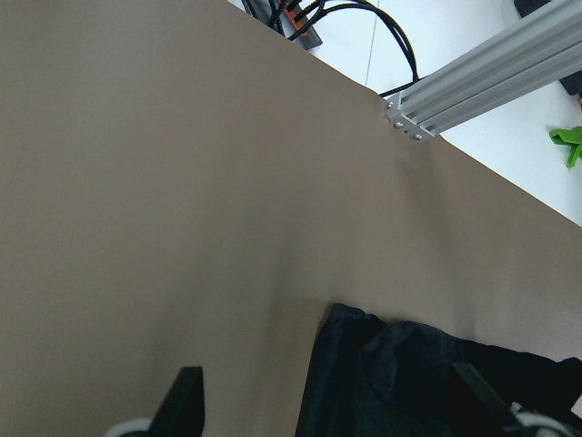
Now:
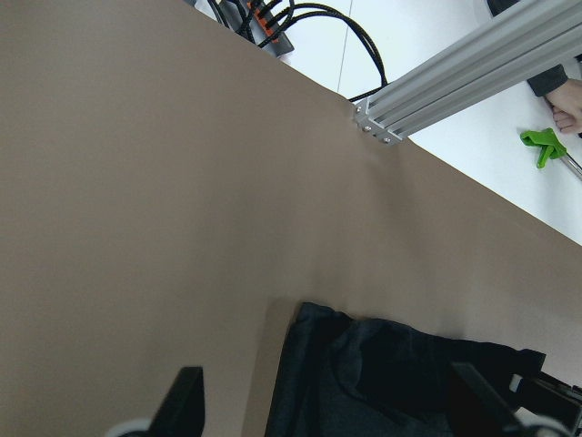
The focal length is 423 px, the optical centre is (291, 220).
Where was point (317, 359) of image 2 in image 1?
[348, 362]
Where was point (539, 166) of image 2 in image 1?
[569, 165]
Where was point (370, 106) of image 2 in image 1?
[402, 101]
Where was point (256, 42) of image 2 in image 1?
[286, 35]
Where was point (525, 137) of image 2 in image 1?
[554, 136]
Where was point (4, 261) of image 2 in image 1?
[34, 257]
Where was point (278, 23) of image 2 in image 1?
[307, 16]
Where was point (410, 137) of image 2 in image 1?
[442, 134]
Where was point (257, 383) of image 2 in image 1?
[287, 386]
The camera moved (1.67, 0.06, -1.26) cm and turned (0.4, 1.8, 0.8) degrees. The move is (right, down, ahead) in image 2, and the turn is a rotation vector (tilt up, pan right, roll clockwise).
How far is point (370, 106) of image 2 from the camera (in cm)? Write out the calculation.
In image 1: (402, 101)
Lens distortion: small
Corrected for the turn = (402, 101) rotated by (-0.4, -1.8, -0.8) degrees = (386, 104)
Parallax in x = 386 − 370 = 16 px
Pixels from centre = 386 − 291 = 95 px
Depth = (focal length × move right − pixels from centre × move ahead) / parallax = (423 × 1.67 − 95 × (-1.26)) / 16 = (706.41 − (-119.7)) / 16 = 826.11 / 16 = 51.6 cm
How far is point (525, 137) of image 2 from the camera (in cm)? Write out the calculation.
In image 1: (554, 136)
Lens distortion: small
Corrected for the turn = (554, 136) rotated by (-0.4, -1.8, -0.8) degrees = (534, 137)
Parallax in x = 534 − 525 = 9 px, too small to triangulate
Estimated depth ≈ 94.6 cm
